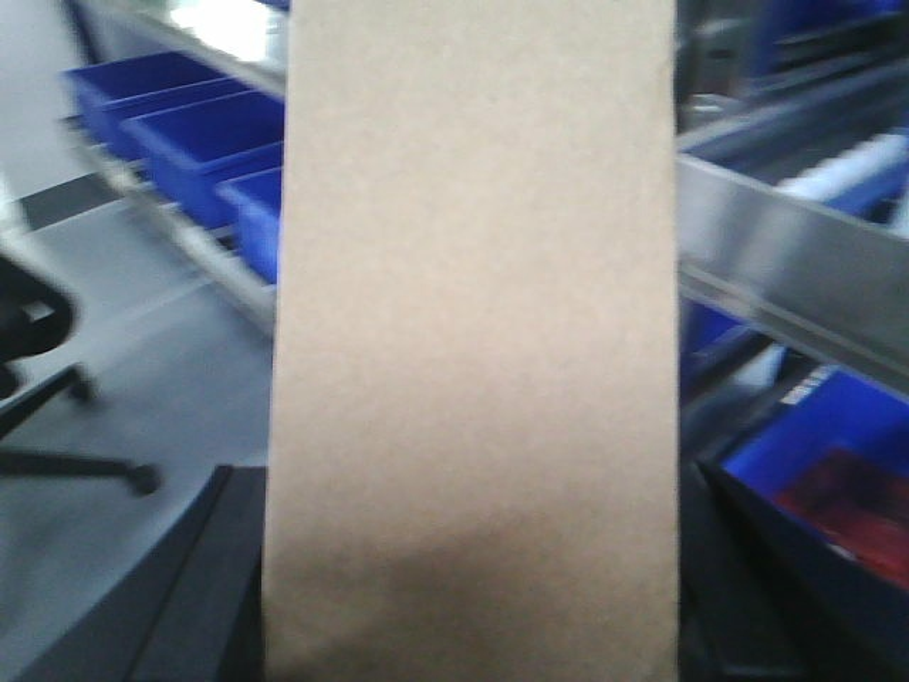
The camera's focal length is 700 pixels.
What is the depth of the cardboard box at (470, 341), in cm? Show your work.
Real size ≈ 4.8 cm
Edges: (276, 341), (675, 341)
Apparent size = 675 - 276 = 399 px
Depth = focal length * real size / apparent size = 700 * 4.8 / 399 = 8.4 cm
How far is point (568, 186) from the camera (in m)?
0.08
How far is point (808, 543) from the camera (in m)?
0.08
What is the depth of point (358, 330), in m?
0.08
